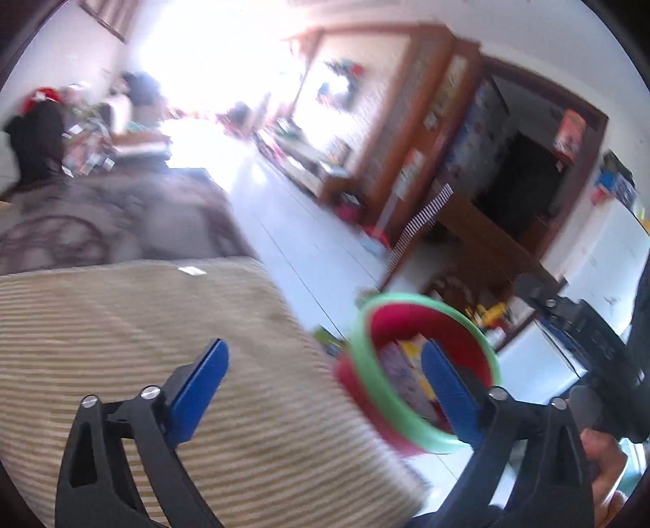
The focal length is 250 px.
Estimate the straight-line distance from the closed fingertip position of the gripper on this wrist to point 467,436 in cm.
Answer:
8.7

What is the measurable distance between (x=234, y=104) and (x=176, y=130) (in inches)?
50.38

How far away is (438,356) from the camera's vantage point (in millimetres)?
94

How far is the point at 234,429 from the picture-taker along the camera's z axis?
186mm

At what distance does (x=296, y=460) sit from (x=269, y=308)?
19.0cm

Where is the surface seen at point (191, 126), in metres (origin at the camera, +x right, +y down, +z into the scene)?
(-2.503, -2.761, 3.610)

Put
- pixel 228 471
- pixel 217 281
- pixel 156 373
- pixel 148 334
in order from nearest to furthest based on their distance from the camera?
pixel 228 471
pixel 156 373
pixel 148 334
pixel 217 281

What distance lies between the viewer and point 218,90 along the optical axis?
349.8 cm

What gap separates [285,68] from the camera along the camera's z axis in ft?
10.760

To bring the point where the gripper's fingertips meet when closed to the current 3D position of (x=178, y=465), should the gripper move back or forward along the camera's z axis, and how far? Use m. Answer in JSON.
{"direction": "back", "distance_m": 0.093}

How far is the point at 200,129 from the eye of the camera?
3.707 meters

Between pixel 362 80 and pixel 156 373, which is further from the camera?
pixel 362 80

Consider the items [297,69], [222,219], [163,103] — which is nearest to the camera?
[222,219]

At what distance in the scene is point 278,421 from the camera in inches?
8.16

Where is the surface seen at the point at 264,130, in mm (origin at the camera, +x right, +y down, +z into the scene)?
(-959, -2263, 3418)

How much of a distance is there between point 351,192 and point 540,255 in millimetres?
1979

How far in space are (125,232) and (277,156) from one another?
3201mm

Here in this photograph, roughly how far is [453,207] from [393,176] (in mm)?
1867

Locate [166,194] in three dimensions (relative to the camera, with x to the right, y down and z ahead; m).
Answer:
(-0.345, -0.173, 0.446)

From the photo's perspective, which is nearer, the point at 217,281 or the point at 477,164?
the point at 217,281

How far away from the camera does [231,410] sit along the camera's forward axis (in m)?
0.200

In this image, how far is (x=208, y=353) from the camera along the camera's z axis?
0.093 meters

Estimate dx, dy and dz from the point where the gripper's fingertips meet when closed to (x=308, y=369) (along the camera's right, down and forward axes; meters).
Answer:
(-0.018, 0.072, 0.133)

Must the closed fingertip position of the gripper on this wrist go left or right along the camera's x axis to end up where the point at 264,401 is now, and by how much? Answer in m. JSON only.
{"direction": "left", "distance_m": 0.059}

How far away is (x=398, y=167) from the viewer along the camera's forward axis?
2161mm

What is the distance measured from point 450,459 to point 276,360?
4.097 ft

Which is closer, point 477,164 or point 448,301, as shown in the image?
point 448,301
